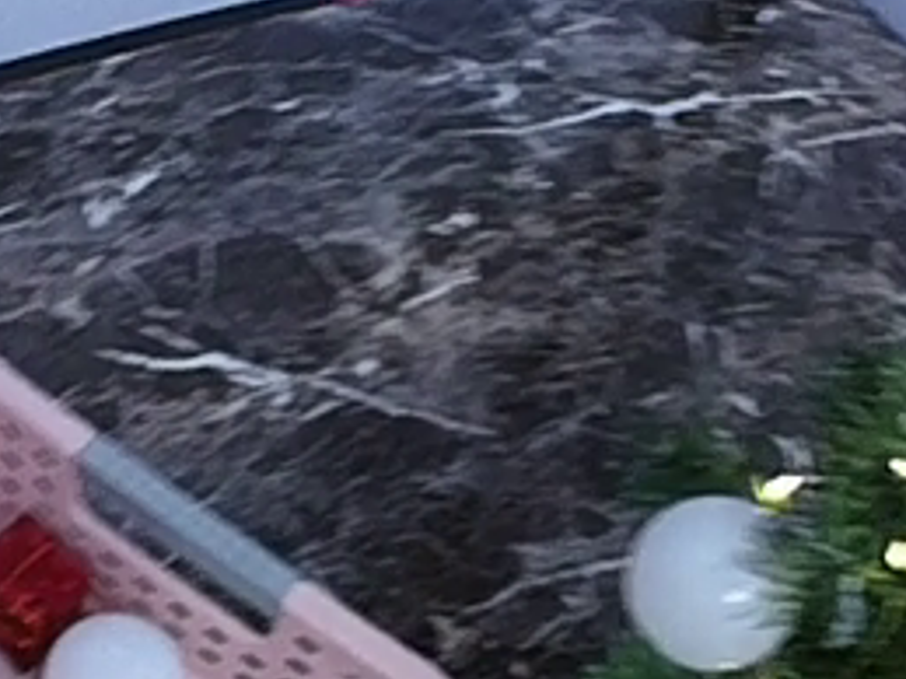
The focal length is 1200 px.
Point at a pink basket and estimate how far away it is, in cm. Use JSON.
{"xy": [264, 568], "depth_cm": 34.1}
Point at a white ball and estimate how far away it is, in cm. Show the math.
Position in the image: (708, 582)
Endpoints: (684, 502), (727, 672)
Size in the image = sqrt((727 - 684)**2 + (672 - 502)**2) = 175 px
Real size ~ 4.7 cm
Distance from the camera = focal length * real size / size in the image = 1200 * 4.7 / 175 = 32.2 cm
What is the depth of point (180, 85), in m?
0.57
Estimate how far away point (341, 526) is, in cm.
45.5
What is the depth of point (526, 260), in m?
0.59
